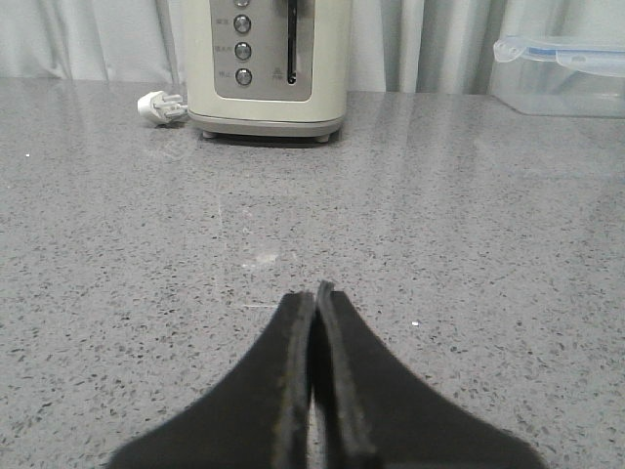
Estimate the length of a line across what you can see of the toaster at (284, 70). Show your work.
Physical size ≈ 13.9 cm
Edges: (187, 70), (347, 70)
Size in the image = 347 - 187 = 160 px
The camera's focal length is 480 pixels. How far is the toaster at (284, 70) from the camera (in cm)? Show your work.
Distance = focal length · physical size / size in the image = 480 · 13.9 / 160 = 41.7 cm
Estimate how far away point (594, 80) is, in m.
0.55
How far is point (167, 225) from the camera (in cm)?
30.3
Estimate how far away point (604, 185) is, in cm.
38.8
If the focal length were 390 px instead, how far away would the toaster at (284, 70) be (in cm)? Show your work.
Distance = focal length · physical size / size in the image = 390 · 13.9 / 160 = 33.9 cm
